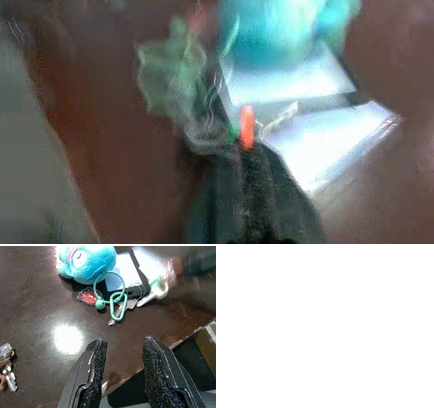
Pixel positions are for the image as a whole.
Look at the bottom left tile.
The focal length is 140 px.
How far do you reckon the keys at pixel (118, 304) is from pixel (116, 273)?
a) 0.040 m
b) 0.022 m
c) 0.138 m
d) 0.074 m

a

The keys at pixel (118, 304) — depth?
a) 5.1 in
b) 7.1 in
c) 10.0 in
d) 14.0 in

b

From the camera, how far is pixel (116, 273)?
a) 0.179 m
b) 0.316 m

a

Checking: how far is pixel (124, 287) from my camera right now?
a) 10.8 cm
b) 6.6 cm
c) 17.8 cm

c

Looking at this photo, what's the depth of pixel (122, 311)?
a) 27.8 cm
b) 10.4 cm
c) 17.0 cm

c

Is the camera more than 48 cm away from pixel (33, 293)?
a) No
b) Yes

a

